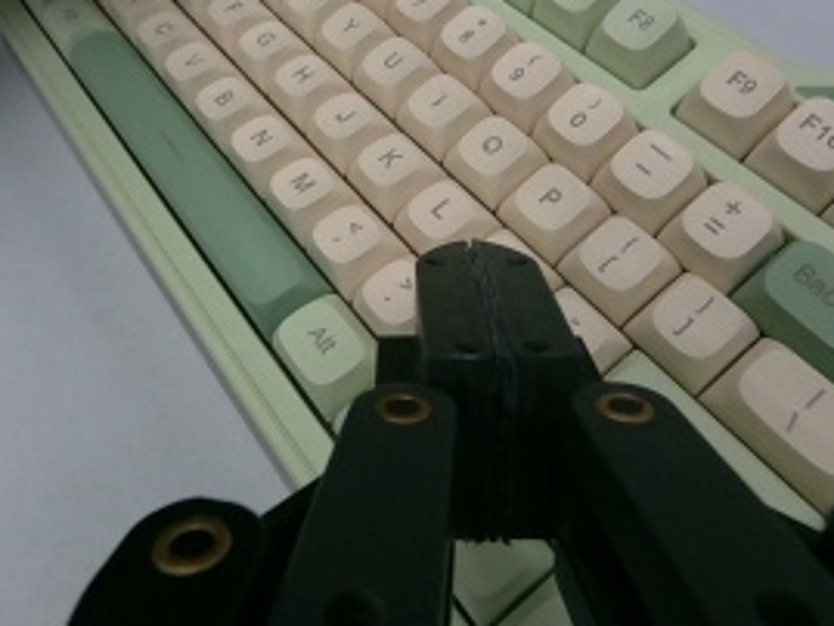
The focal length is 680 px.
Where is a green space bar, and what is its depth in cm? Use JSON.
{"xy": [265, 268], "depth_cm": 14.9}
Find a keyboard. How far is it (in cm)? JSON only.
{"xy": [345, 97], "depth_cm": 16.9}
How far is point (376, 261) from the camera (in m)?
0.14
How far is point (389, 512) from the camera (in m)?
0.05
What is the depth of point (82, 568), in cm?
14.9
